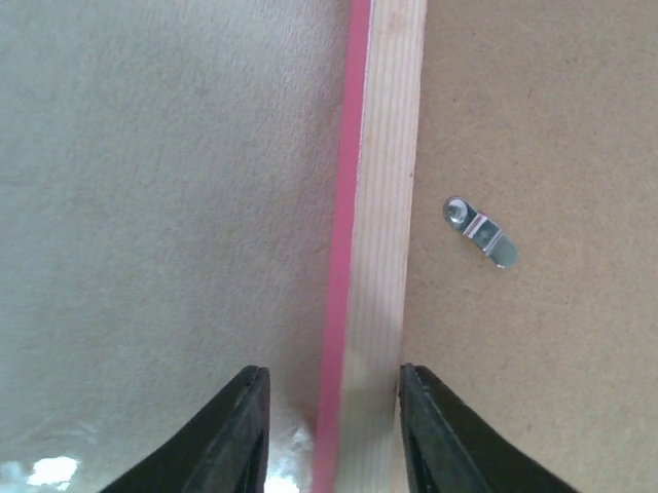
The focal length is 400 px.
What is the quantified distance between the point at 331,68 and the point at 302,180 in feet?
0.105

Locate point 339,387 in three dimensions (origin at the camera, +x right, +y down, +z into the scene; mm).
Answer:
(2, 32, 93)

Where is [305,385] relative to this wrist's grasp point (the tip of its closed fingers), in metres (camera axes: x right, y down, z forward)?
(-0.008, 0.004, 0.014)

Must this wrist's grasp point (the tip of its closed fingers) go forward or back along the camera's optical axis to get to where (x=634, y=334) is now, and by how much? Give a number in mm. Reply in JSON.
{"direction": "forward", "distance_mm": 26}

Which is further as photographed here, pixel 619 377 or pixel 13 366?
pixel 619 377

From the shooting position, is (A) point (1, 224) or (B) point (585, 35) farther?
(B) point (585, 35)

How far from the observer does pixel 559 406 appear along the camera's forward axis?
0.115 meters

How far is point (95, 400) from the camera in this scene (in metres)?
0.096

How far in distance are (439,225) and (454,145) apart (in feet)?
0.076

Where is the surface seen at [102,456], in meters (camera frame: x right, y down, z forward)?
(-0.056, 0.051, 0.097)

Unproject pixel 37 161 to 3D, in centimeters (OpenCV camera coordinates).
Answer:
(-6.8, -2.0, 9.3)

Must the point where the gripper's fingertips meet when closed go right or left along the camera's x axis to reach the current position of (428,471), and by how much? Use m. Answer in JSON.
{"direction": "right", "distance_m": 0.018}

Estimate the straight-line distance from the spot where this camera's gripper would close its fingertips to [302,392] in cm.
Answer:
1.7

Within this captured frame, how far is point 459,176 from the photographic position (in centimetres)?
11.3

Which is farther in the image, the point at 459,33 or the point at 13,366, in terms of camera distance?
the point at 459,33

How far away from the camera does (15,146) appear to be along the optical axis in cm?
9.2

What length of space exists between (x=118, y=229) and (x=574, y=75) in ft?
0.434

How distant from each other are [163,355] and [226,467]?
1.78 inches

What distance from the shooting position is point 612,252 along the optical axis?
11.9cm

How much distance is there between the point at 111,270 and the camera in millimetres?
97

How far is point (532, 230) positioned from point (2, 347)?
13.7cm

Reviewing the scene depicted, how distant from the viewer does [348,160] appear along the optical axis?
10.3 centimetres

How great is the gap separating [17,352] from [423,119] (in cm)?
11.7

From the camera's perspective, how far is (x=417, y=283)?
11.1cm

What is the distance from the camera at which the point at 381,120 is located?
0.321ft
